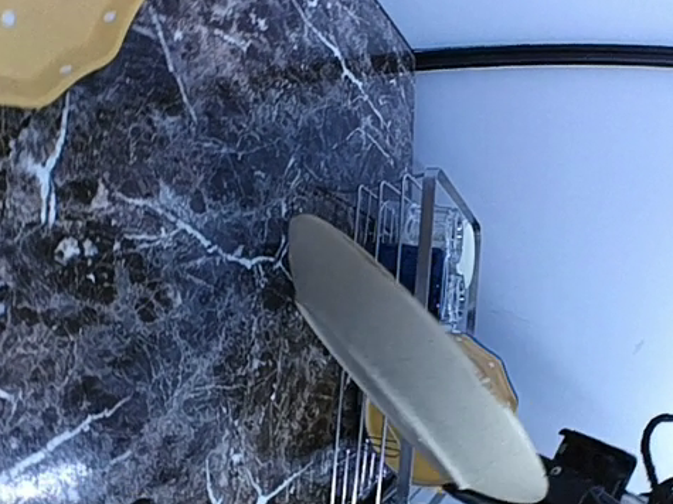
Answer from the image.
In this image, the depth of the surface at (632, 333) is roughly 685 millimeters.
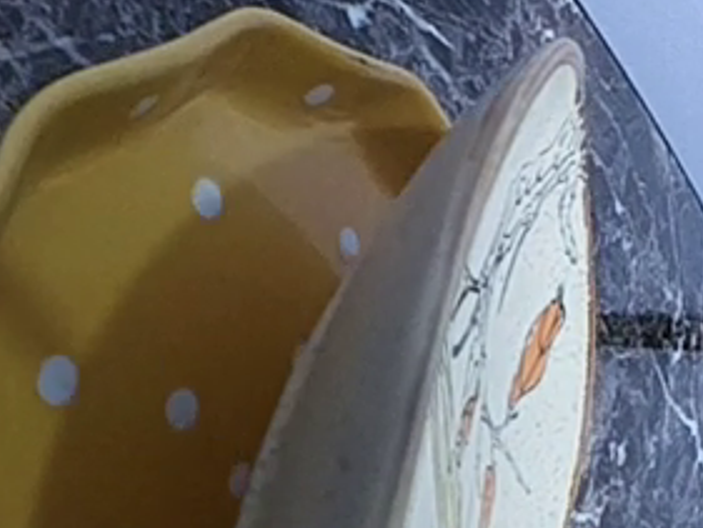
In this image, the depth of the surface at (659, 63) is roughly 433 millimeters.
